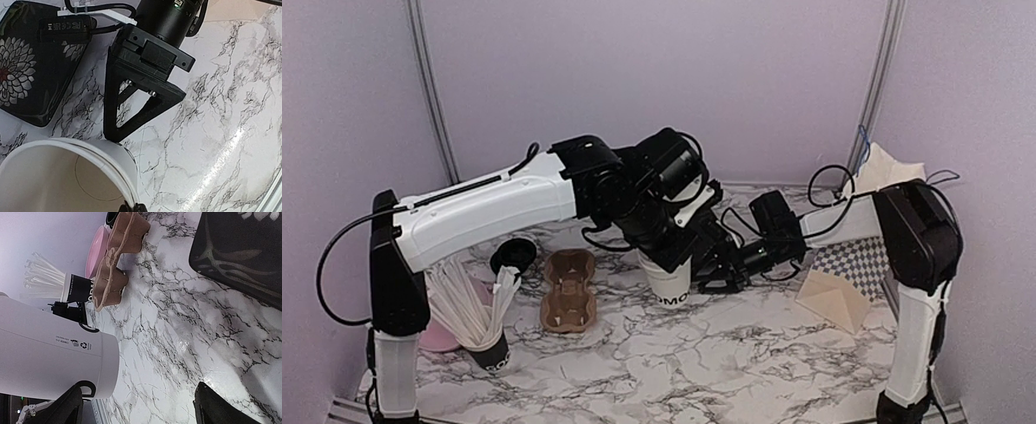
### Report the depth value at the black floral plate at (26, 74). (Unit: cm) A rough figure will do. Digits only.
29

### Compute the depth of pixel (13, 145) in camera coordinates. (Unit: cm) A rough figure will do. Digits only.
28

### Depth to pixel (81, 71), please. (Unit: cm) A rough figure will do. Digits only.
30

